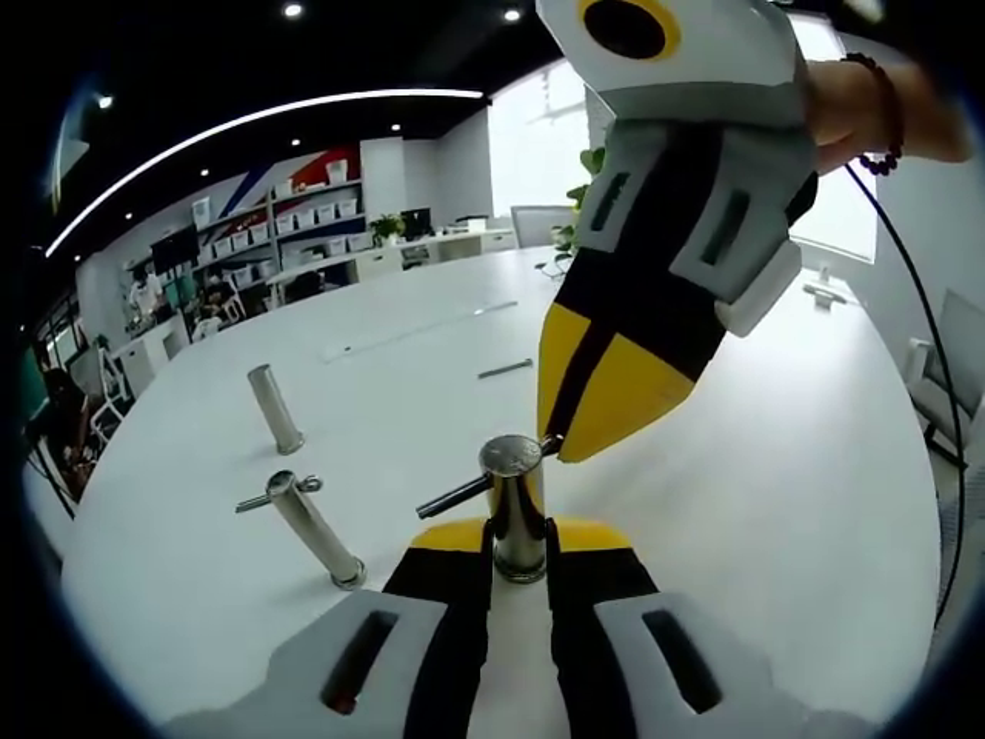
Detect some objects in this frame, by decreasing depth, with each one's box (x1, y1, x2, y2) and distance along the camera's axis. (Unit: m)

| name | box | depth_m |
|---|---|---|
| white storage bin | [346, 232, 372, 252] | 4.446 |
| white storage bin | [328, 236, 346, 257] | 4.290 |
| white storage bin | [336, 199, 357, 219] | 4.239 |
| white storage bin | [317, 203, 337, 225] | 4.061 |
| white storage bin | [326, 159, 348, 185] | 3.914 |
| white storage bin | [296, 208, 316, 229] | 3.869 |
| white storage bin | [231, 265, 252, 289] | 3.554 |
| white storage bin | [249, 223, 269, 245] | 3.496 |
| black computer monitor | [402, 208, 432, 240] | 3.386 |
| green potted plant | [369, 214, 405, 246] | 2.959 |
| gray office chair | [511, 205, 577, 248] | 1.543 |

